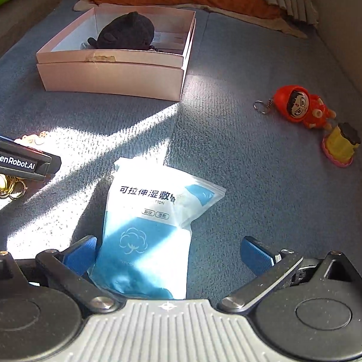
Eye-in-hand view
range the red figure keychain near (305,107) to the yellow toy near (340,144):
6.8 centimeters
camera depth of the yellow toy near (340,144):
23.3 centimeters
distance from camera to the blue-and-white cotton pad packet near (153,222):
14.4 centimeters
